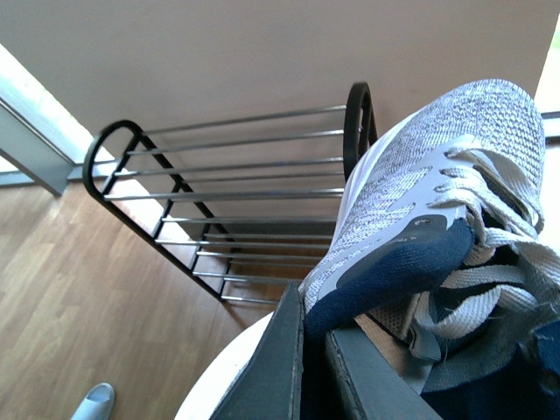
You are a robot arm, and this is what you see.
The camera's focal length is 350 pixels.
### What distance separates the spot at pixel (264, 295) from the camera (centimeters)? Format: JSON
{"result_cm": 108.7}

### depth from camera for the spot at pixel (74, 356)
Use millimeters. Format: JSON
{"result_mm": 1157}

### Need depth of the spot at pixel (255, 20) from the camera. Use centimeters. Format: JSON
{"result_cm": 46.7}

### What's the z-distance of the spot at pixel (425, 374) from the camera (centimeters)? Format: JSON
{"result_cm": 12.0}

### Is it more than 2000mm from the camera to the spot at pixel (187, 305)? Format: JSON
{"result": false}

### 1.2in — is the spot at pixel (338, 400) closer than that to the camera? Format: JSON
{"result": false}

